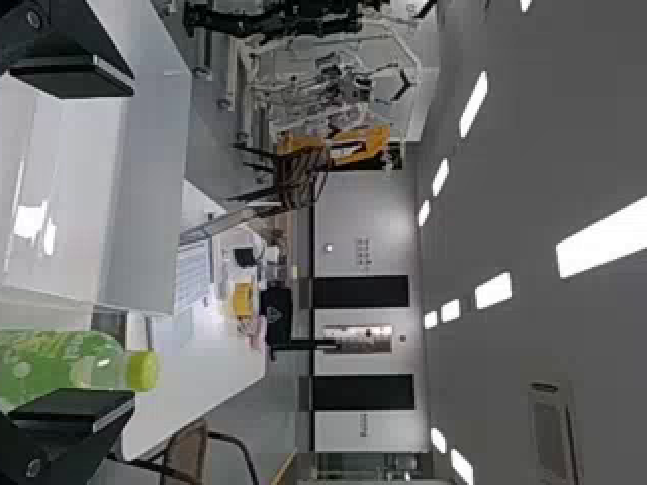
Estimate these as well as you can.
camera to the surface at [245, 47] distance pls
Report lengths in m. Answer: 4.049 metres
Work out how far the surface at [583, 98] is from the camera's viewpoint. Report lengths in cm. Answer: 284.6 centimetres
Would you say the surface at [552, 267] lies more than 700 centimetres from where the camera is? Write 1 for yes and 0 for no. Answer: 0
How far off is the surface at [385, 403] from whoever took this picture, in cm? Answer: 691.5 centimetres
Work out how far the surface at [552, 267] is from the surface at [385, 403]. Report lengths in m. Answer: 4.380 metres
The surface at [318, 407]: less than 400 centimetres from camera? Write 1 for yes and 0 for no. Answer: 0
